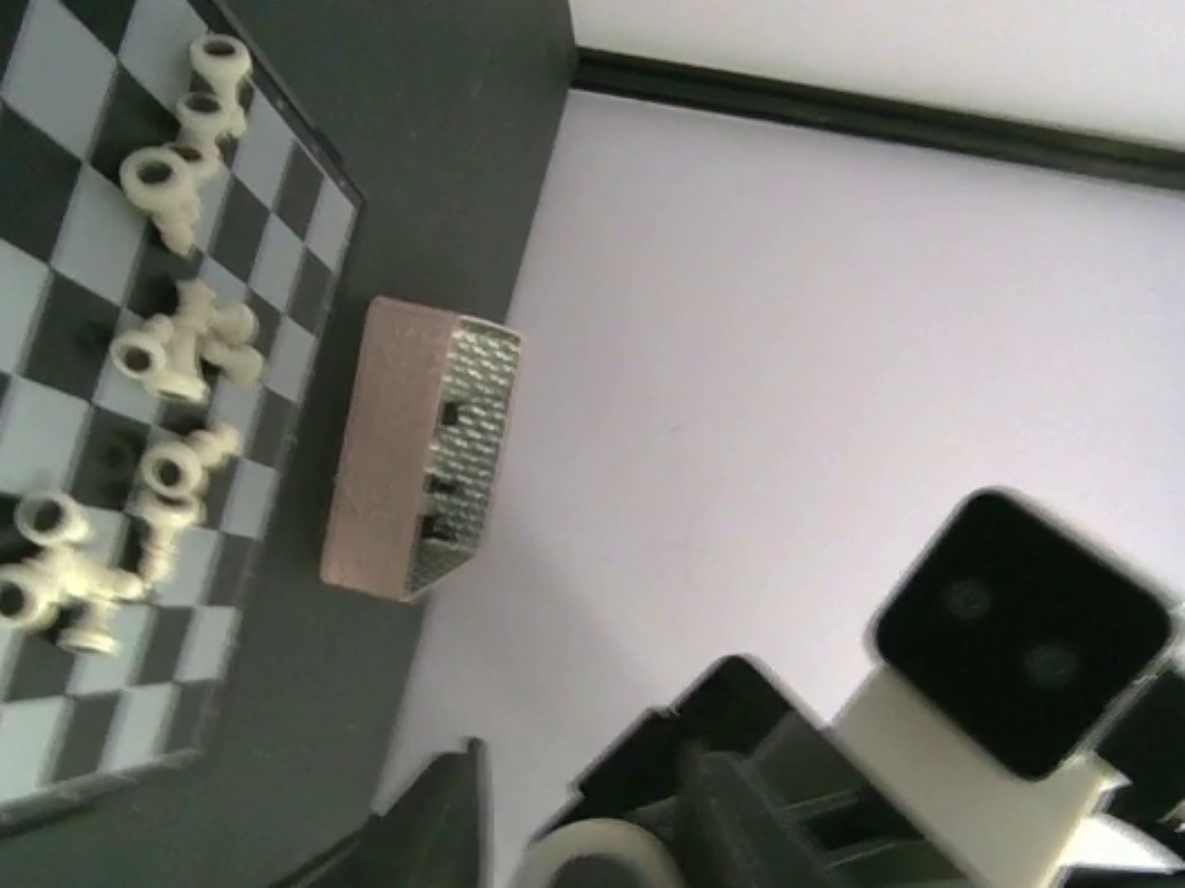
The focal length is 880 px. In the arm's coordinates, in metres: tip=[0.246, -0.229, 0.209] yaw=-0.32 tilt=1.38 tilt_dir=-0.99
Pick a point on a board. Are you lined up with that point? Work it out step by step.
Board: at (21, 70)
Going straight down, the gripper lands at: (584, 794)
Gap right in the picture: about 0.137 m (as if seen from straight overhead; perspective puts the point's pixel left of the landing spot)
Gap up in the picture: about -0.044 m (as if seen from straight overhead; perspective puts the point's pixel above the landing spot)
Picture right, in the arm's axes = (cos(yaw), sin(yaw)) = (cos(-0.32), sin(-0.32)) = (0.949, -0.315)
Picture up, in the arm's axes = (-sin(yaw), cos(yaw)) = (0.315, 0.949)
Move = gap right * picture right + gap up * picture up = 0.137 * (0.949, -0.315) + (-0.044) * (0.315, 0.949) = (0.116, -0.085) m
Target = tip + move = (0.246, -0.229) + (0.116, -0.085) = (0.362, -0.314) m
Length of the move = sqrt(0.116^2 + (-0.085)^2) = 0.144 m
Lined up (within 0.02 m)? 0.144 >= 0.02, so no
